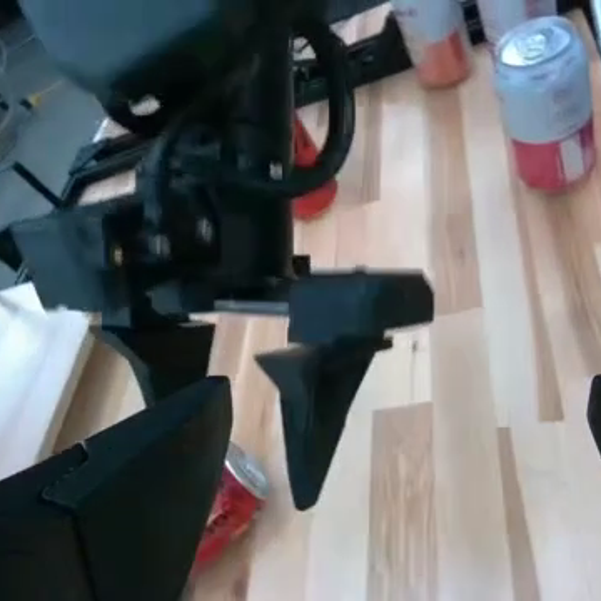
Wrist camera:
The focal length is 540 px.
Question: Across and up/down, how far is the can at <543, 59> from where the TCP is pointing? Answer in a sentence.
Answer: The end effector points straight at the can at <543, 59> after shifting 115mm to the right and 89mm up.

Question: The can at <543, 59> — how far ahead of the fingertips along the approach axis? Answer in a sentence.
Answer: Measured along the approach axis, the fingertips are short of the can at <543, 59> by 312mm.

